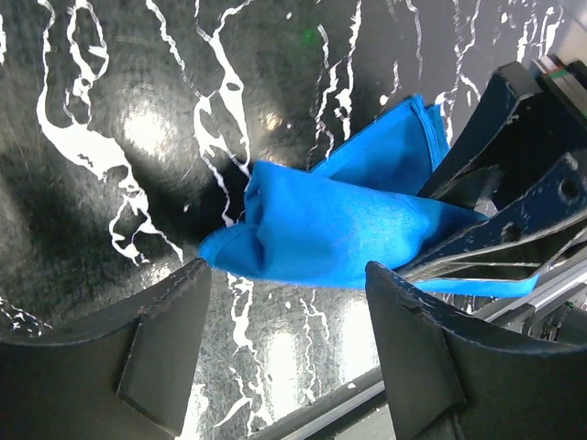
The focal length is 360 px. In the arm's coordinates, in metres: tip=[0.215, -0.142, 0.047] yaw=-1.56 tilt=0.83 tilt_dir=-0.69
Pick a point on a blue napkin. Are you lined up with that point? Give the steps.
Blue napkin: at (315, 226)
Where the gripper would land, going straight down: (288, 268)
Offset right in the image ~ 0.012 m
Offset up in the image ~ 0.017 m
Image right, in the arm's axes = (cos(yaw), sin(yaw)) = (cos(-1.56), sin(-1.56)) = (0.011, -1.000)
Image up, in the arm's axes = (-sin(yaw), cos(yaw)) = (1.000, 0.011)
Move = offset right * image right + offset up * image up = 0.012 * (0.011, -1.000) + 0.017 * (1.000, 0.011) = (0.017, -0.012) m
Goal = tip + move = (0.215, -0.142) + (0.017, -0.012) = (0.232, -0.154) m
Distance to move = sqrt(0.017**2 + (-0.012)**2) = 0.021 m
Lined up (within 0.02 m)? 0.021 >= 0.02, so no
